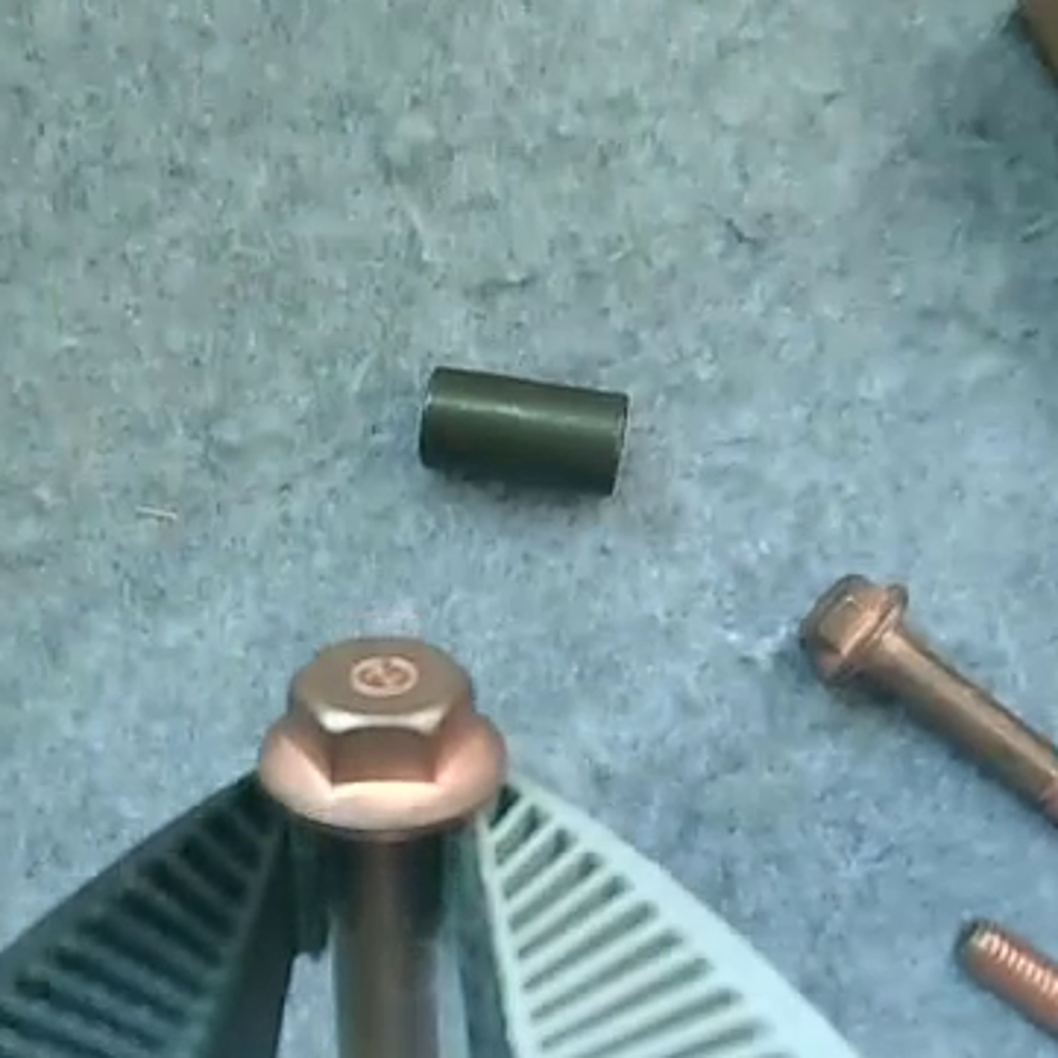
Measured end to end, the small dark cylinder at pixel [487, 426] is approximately 3 centimetres.
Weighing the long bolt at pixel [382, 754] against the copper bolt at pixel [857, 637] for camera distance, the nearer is the long bolt.
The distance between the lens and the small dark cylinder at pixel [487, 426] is 23 centimetres.
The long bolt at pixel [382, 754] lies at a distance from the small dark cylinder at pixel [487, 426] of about 12 centimetres.
